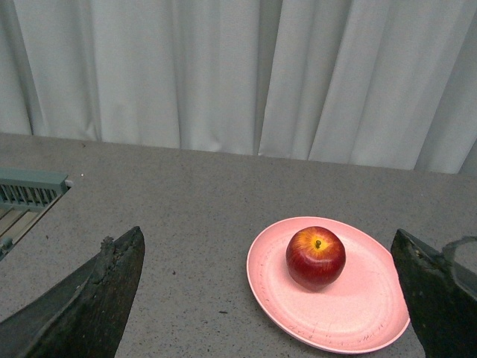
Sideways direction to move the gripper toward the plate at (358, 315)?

right

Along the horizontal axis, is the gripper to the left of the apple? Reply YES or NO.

YES.

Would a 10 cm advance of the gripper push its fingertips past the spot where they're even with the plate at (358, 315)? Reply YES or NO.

NO.

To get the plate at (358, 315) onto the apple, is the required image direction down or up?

up

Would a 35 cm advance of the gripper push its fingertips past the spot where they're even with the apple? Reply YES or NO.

YES.

